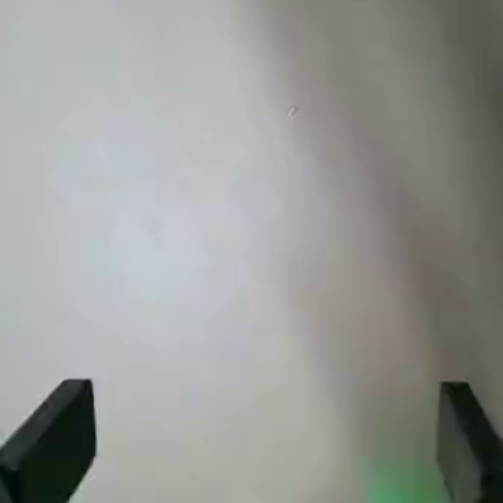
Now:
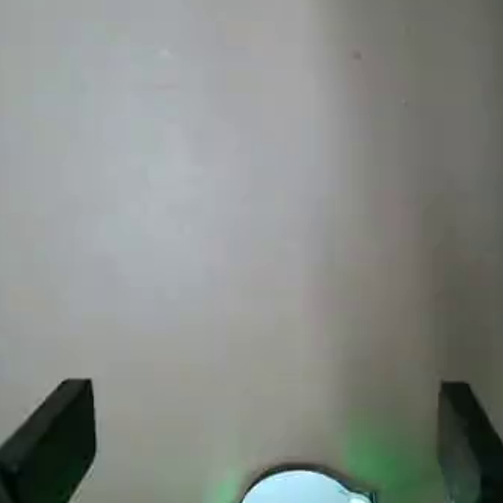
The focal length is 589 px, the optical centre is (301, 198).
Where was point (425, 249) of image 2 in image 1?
[403, 290]
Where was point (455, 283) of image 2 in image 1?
[441, 316]
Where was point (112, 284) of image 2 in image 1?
hidden
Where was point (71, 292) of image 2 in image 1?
hidden
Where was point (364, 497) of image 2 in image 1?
out of view
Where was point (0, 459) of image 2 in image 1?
on the gripper
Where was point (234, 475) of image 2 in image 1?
out of view
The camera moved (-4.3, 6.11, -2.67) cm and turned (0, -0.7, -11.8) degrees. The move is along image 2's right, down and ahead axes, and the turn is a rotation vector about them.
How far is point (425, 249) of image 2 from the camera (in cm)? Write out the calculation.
Same point in image 1: (403, 290)
Lens distortion: small
With the camera's turn undone = (403, 290) rotated by (0, 0.7, 11.8) degrees = (389, 310)
Disparity in y = 310 - 249 = 61 px
Pixels from centre = 310 - 198 = 112 px
Depth = (focal length * move down - pixels from centre * move ahead) / disparity = (589 * 6.11 - 112 * (-2.67)) / 61 = (3598.79 - (-299.04)) / 61 = 3897.83 / 61 = 63.9 cm
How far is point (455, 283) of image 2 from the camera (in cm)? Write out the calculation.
Same point in image 1: (441, 316)
Lens distortion: small
With the camera's turn undone = (441, 316) rotated by (0, 0.7, 11.8) degrees = (421, 343)
Disparity in y = 343 - 283 = 60 px
Pixels from centre = 343 - 198 = 145 px
Depth = (focal length * move down - pixels from centre * move ahead) / disparity = (589 * 6.11 - 145 * (-2.67)) / 60 = (3598.79 - (-387.15)) / 60 = 3985.94 / 60 = 66.4 cm
